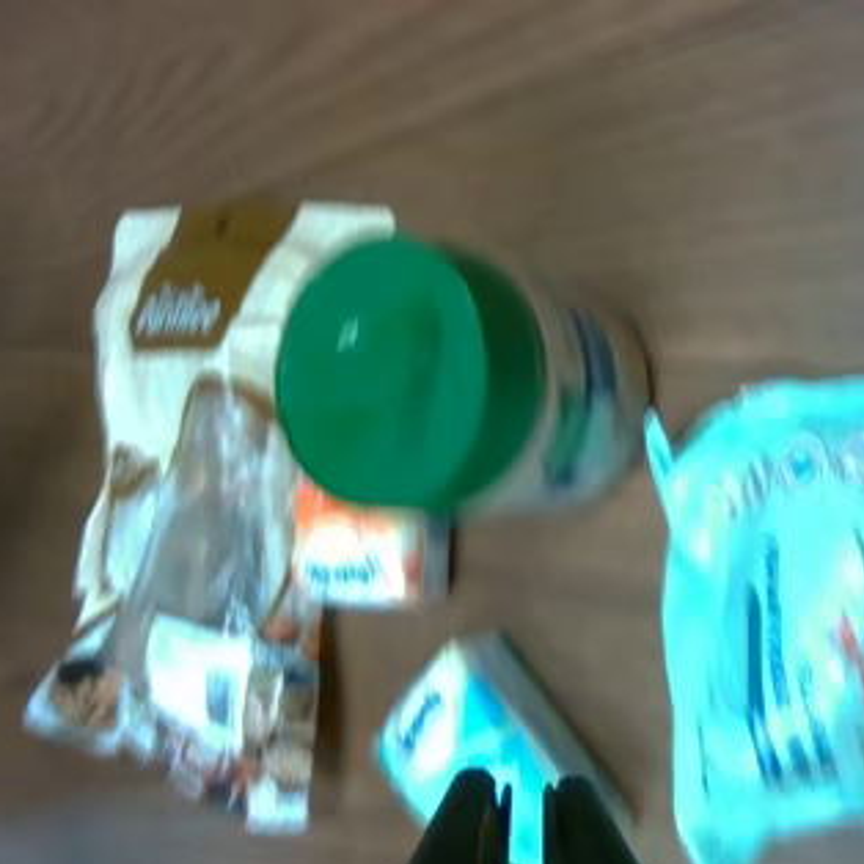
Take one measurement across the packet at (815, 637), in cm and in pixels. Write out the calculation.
Real size ≈ 10.5 cm
Endpoints: (788, 384), (835, 824)
Size in pixels = √((835 - 788)² + (824 - 384)²) = 443 px
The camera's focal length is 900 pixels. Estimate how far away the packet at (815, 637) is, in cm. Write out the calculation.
Distance from the camera = focal length · real size / size in pixels = 900 · 10.5 / 443 = 21.3 cm
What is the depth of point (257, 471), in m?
0.313
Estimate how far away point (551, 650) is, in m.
0.278
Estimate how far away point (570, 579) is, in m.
0.274
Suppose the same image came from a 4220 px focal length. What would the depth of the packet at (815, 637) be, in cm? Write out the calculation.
Distance from the camera = focal length · real size / size in pixels = 4220 · 10.5 / 443 = 100.0 cm
